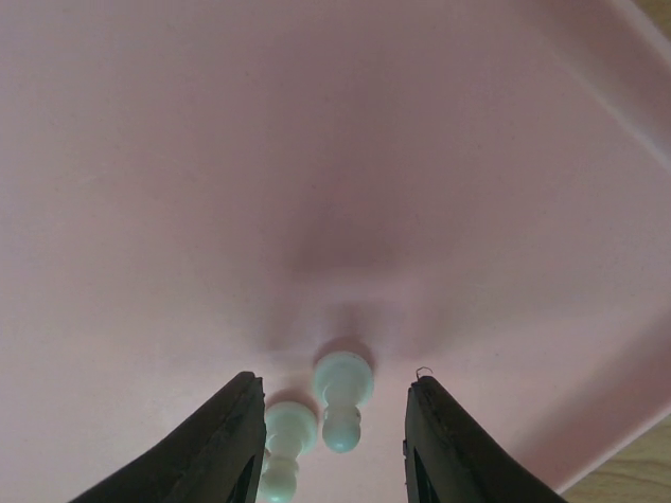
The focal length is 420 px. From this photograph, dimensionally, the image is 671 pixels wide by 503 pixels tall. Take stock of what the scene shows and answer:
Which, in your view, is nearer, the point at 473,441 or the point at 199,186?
the point at 473,441

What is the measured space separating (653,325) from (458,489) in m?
0.072

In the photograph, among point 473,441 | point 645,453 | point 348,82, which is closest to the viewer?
point 473,441

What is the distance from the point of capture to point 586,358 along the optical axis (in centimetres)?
10.5

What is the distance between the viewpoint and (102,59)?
0.085 metres

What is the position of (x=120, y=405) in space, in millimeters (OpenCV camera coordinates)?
(-59, 42, 113)

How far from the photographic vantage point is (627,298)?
9.9cm

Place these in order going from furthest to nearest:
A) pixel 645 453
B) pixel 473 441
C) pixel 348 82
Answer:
pixel 645 453 → pixel 348 82 → pixel 473 441

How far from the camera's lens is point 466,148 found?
89 millimetres

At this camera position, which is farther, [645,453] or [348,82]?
[645,453]

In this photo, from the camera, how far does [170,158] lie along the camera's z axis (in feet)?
0.299

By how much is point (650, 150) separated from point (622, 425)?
6.5cm

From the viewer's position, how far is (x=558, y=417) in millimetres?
110

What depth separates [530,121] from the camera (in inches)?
3.42

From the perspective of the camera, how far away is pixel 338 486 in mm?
121

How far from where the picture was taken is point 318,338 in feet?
0.344

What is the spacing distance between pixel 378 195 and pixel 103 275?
0.228 ft

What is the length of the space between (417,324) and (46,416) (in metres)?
0.106

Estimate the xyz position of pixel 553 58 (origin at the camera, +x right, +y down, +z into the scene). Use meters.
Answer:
(0.044, -0.039, 0.083)

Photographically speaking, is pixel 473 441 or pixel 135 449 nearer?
pixel 473 441

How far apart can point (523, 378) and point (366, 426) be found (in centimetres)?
4.3

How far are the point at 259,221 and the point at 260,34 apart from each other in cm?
3.9

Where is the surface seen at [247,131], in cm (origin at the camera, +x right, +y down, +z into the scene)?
(-1.9, -2.6, 8.9)
